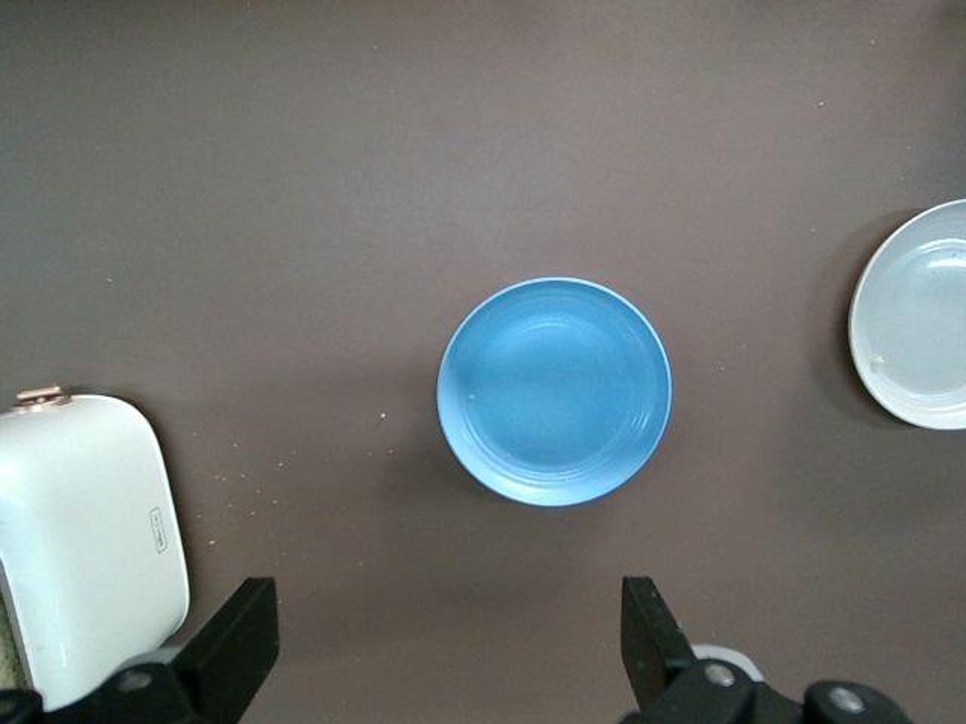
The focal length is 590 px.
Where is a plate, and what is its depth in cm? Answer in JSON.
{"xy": [554, 385], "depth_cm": 51.4}
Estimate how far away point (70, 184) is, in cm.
48.0
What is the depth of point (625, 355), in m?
0.506
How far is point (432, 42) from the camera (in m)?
0.470
